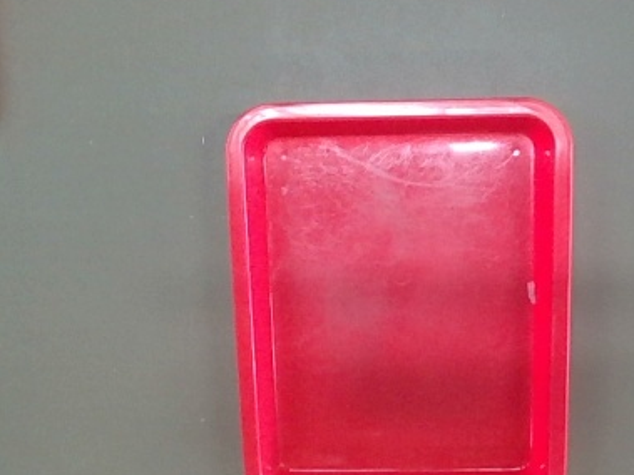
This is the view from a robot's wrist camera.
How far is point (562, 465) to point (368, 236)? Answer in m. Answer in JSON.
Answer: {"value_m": 0.249}
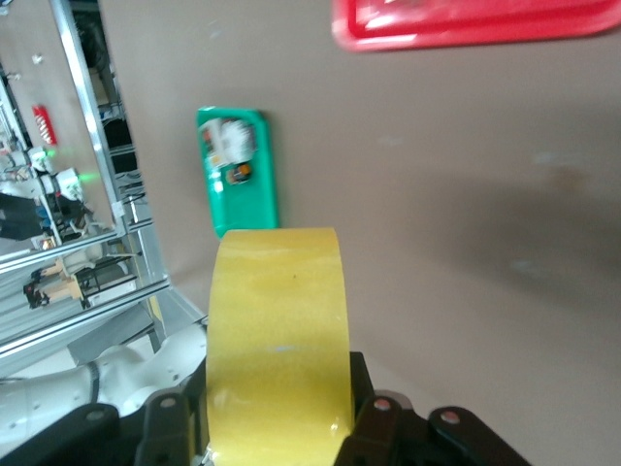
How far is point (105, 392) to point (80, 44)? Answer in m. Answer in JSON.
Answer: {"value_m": 1.641}
